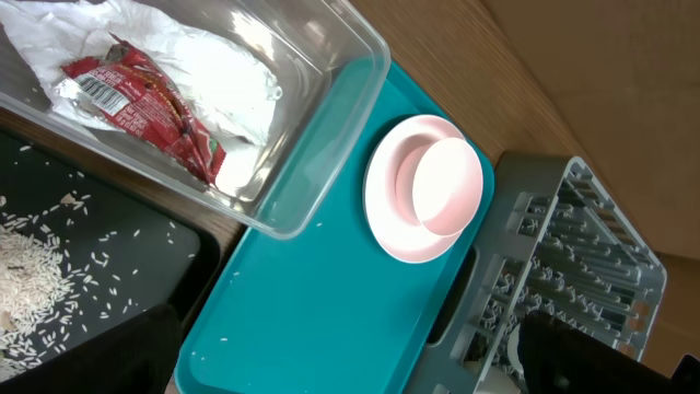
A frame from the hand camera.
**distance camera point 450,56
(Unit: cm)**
Roughly 47.4 centimetres.

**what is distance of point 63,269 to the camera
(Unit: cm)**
Estimated at 28.1 centimetres.

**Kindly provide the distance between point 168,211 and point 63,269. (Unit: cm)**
About 8.8 centimetres.

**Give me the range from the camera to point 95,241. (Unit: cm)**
29.0 centimetres or so.

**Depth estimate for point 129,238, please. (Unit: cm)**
Somewhere near 30.2 centimetres.

